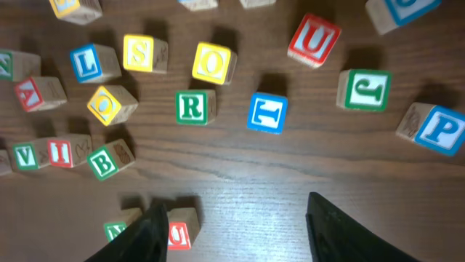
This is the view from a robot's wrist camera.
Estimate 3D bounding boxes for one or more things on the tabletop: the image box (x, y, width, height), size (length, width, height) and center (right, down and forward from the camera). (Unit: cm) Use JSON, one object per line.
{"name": "wooden alphabet block", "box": [336, 69, 56, 42], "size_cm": [3.4, 3.0, 3.1], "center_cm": [10.4, -3.4, 19.5]}
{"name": "wooden alphabet block", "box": [176, 90, 41, 35], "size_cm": [3.2, 3.0, 3.0], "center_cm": [-3.1, -2.3, 22.5]}
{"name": "wooden alphabet block", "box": [124, 34, 45, 40], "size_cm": [3.4, 3.1, 3.0], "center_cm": [-8.0, -7.3, 22.6]}
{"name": "wooden alphabet block", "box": [70, 44, 51, 39], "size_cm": [3.5, 3.3, 3.0], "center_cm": [-13.6, -6.6, 23.9]}
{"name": "wooden alphabet block", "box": [87, 86, 51, 40], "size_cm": [3.5, 3.4, 3.0], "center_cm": [-12.0, -2.8, 24.3]}
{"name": "wooden alphabet block", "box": [87, 139, 48, 42], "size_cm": [3.3, 3.2, 3.0], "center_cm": [-13.0, 3.0, 25.6]}

